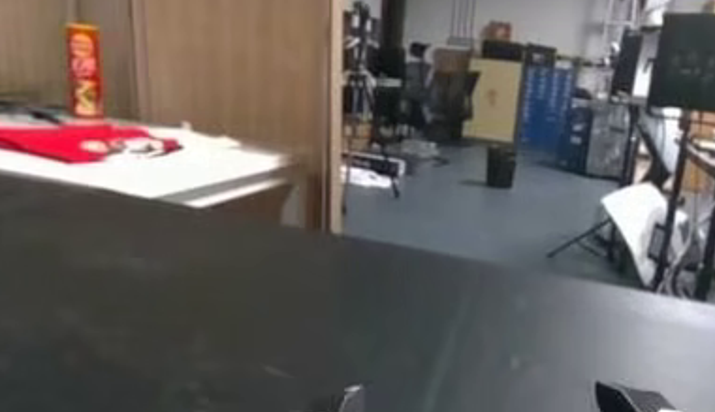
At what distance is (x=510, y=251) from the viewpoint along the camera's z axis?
11.358ft

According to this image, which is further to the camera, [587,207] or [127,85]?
[587,207]

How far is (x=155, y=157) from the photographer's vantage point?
45.00 inches

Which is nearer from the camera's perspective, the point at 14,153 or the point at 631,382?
the point at 631,382

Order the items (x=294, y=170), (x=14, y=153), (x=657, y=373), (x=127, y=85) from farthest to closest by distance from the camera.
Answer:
1. (x=127, y=85)
2. (x=294, y=170)
3. (x=14, y=153)
4. (x=657, y=373)

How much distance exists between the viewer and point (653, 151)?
3516 mm

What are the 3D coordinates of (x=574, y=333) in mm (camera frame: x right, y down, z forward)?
(178, 104, 482)

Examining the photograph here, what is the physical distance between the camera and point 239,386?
15.60 inches

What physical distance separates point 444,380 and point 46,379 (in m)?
0.246

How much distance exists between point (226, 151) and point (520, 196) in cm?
397.6

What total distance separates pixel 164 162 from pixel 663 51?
5.674 feet

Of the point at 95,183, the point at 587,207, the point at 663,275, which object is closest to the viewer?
the point at 95,183

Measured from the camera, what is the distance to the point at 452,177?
5.528 meters

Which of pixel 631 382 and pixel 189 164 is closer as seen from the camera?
pixel 631 382

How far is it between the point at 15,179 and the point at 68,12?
4.300 feet

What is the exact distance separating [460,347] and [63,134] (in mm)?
930

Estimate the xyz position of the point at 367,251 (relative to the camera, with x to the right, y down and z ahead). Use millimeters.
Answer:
(13, 49, 670)

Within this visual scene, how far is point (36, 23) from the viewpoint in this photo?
2009 millimetres

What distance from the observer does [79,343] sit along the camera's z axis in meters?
0.448

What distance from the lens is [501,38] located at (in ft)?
24.848

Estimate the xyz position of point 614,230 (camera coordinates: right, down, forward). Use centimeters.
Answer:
(147.5, 13.6, 338.9)

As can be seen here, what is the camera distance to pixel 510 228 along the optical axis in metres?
3.978

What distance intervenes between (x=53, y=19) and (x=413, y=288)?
183.4 cm
